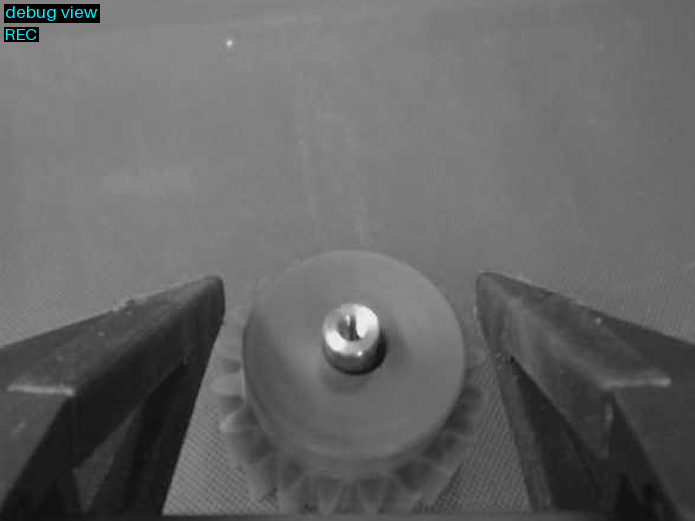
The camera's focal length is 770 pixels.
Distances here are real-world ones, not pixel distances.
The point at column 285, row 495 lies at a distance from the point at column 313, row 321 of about 3.6 cm.
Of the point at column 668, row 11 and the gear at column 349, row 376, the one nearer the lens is the gear at column 349, row 376.
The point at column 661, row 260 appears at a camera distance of 23.3 cm.
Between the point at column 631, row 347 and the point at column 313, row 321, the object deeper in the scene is the point at column 313, row 321.
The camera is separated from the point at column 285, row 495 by 16.0 cm.
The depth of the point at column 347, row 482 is 15.9 cm.
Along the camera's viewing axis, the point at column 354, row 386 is 15.5 cm out.
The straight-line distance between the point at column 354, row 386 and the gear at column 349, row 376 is 0.2 cm.
